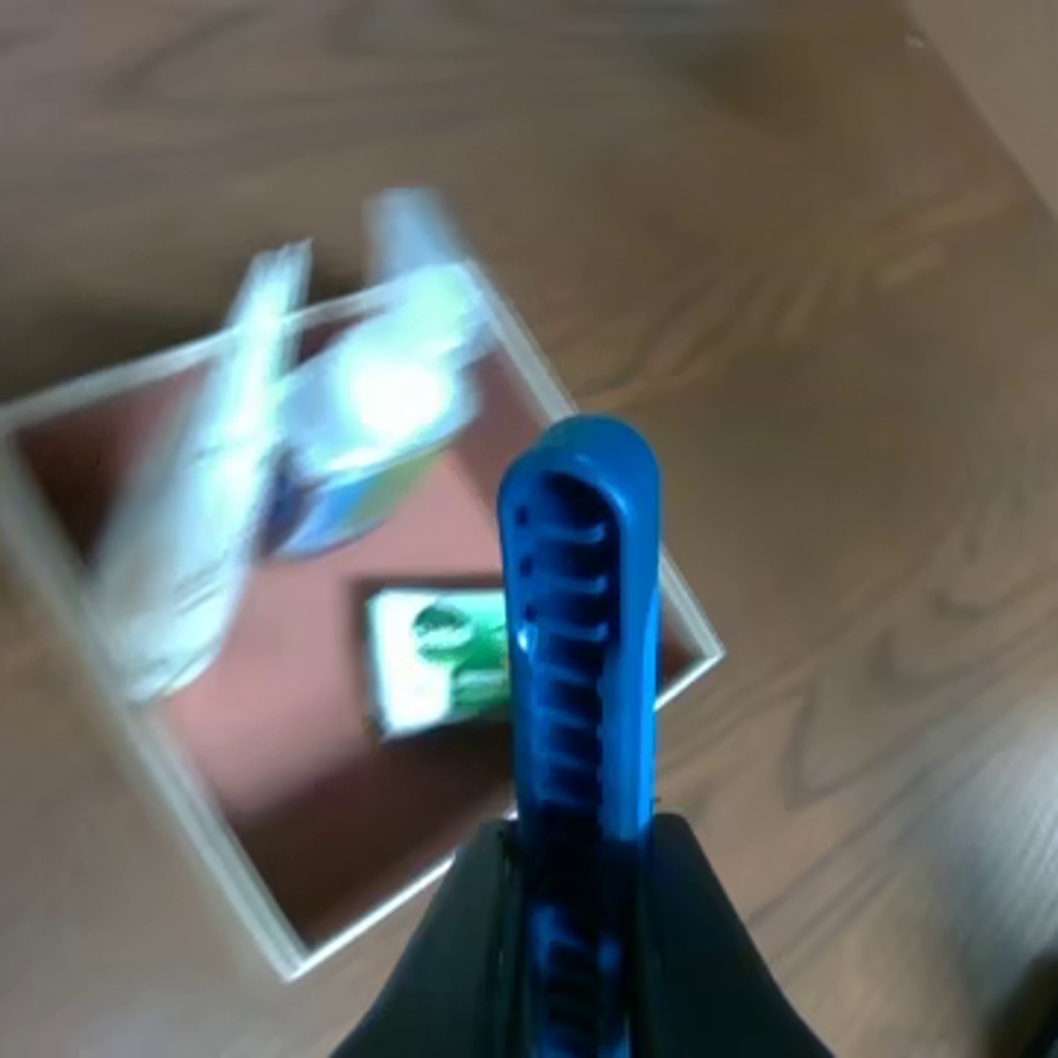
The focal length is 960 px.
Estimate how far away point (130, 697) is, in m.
0.28
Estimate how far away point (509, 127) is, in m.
0.56
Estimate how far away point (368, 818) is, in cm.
37.7
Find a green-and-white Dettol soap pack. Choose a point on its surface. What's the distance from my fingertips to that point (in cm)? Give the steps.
Where the fingertips would meet: at (550, 868), depth ≈ 9.5 cm
Green-and-white Dettol soap pack: at (436, 630), depth ≈ 38.9 cm
Forward = object depth − fingertip depth = 38.9 − 9.5 = 29.4 cm
Right of the fingertips ≈ -4.9 cm
Down from the fingertips ≈ 0.7 cm
Straight-line distance = √(forward² + right² + down²) = √(29.4² + (-4.9)² + 0.7²) = 29.8 cm
